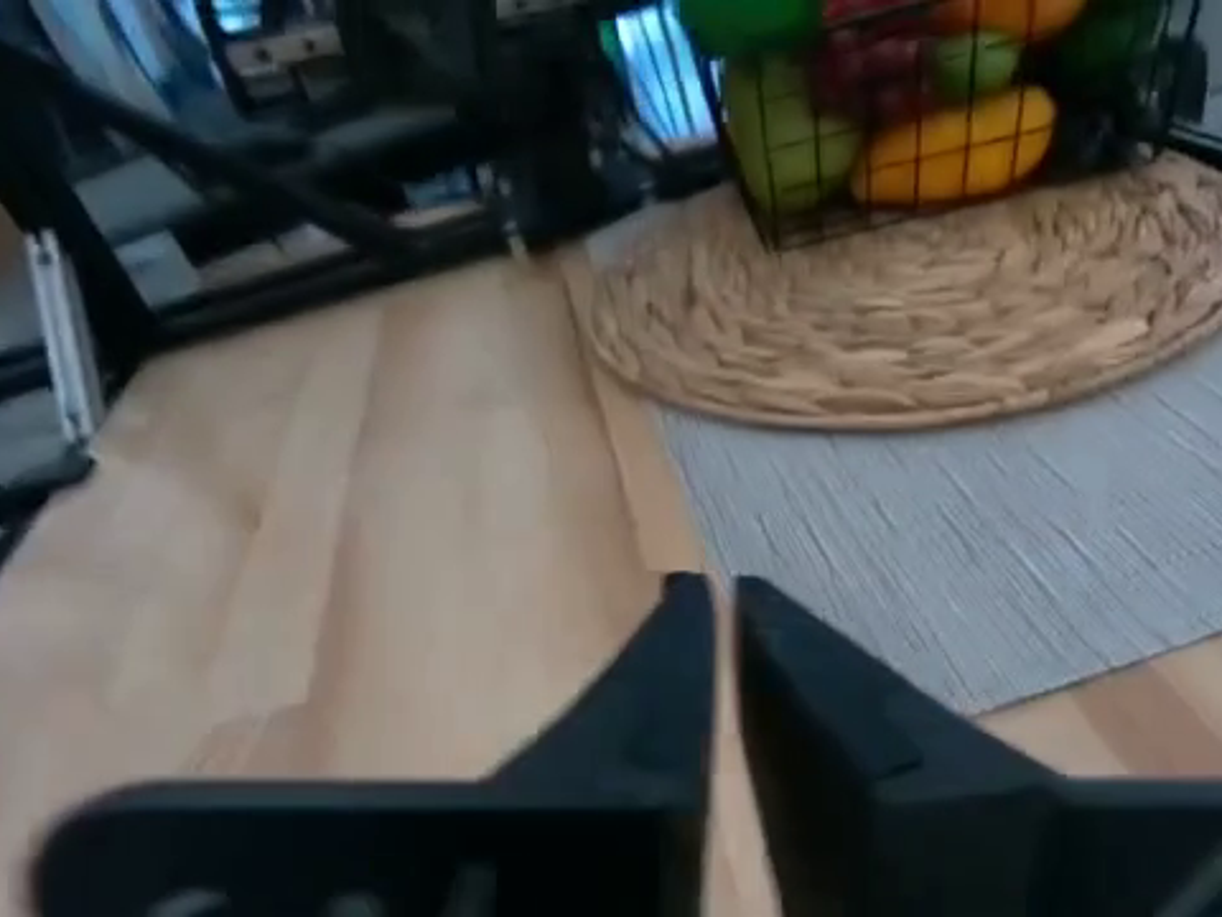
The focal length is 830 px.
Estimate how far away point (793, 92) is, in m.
0.446
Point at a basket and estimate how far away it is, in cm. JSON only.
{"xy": [899, 110], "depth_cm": 45.3}
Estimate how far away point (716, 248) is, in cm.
53.7
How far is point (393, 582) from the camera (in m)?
0.357
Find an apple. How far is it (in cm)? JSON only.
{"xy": [798, 143], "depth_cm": 45.9}
